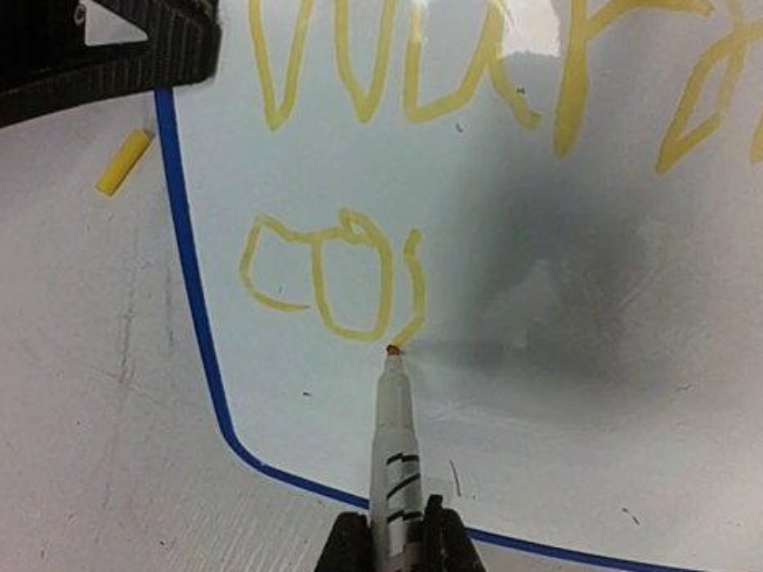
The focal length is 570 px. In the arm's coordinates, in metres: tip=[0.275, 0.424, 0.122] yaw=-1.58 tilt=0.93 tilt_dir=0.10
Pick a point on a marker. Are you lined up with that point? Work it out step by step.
Marker: pixel (397, 500)
Where the gripper would land, going straight down: (450, 520)
Offset right in the picture ≈ -0.001 m
Offset up in the picture ≈ 0.006 m
Picture right, in the arm's axes = (cos(yaw), sin(yaw)) = (cos(-1.58), sin(-1.58)) = (-0.009, -1.000)
Picture up, in the arm's axes = (-sin(yaw), cos(yaw)) = (1.000, -0.009)
Move = offset right · picture right + offset up · picture up = -0.001 · (-0.009, -1.000) + 0.006 · (1.000, -0.009) = (0.006, 0.001) m
Target = tip + move = (0.275, 0.424) + (0.006, 0.001) = (0.281, 0.425) m
Length of the move = √(0.006² + 0.001²) = 0.006 m
Lined up (within 0.02 m)? 0.006 < 0.02, so yes
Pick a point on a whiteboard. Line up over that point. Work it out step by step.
Whiteboard: pixel (568, 125)
Where the gripper would land, going straight down: (450, 520)
Offset right in the picture ≈ 0.035 m
Offset up in the picture ≈ 0.072 m
Picture right, in the arm's axes = (cos(yaw), sin(yaw)) = (cos(-1.58), sin(-1.58)) = (-0.009, -1.000)
Picture up, in the arm's axes = (-sin(yaw), cos(yaw)) = (1.000, -0.009)
Move = offset right · picture right + offset up · picture up = 0.035 · (-0.009, -1.000) + 0.072 · (1.000, -0.009) = (0.072, -0.036) m
Target = tip + move = (0.275, 0.424) + (0.072, -0.036) = (0.347, 0.388) m
Length of the move = √(0.072² + (-0.036)²) = 0.080 m
Already lined up (within 0.02 m)? 0.080 ≥ 0.02, so no
